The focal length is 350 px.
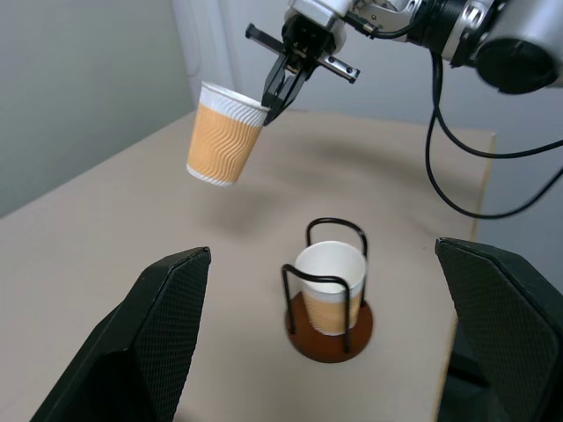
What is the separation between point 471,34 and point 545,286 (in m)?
0.346

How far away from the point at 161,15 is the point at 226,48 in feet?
0.635

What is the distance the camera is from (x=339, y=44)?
1.224ft

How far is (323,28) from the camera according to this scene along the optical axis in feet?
1.073

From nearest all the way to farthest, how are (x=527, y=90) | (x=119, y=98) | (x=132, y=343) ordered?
1. (x=132, y=343)
2. (x=527, y=90)
3. (x=119, y=98)

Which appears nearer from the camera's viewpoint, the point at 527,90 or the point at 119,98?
the point at 527,90

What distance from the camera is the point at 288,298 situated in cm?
35.0

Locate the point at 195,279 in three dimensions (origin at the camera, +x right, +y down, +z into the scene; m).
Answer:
(-0.023, 0.018, 0.093)

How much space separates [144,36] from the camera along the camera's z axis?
0.920m

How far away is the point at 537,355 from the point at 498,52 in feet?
1.078

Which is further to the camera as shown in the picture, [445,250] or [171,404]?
[445,250]

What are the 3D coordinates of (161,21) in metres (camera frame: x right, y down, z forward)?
(-0.333, -0.532, 0.950)

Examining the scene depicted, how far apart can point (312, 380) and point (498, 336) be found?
301 millimetres

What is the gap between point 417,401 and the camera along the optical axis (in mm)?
317

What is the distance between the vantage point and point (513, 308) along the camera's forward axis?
6.9cm

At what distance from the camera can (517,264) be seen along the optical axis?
0.247ft

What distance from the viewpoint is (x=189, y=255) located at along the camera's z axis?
9.2 cm

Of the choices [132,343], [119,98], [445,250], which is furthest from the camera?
[119,98]

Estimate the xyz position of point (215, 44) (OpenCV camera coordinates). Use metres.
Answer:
(-0.189, -0.486, 0.989)

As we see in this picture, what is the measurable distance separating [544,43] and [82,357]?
375mm

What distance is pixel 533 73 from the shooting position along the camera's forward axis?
299 mm

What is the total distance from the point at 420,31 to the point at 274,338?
14.25 inches
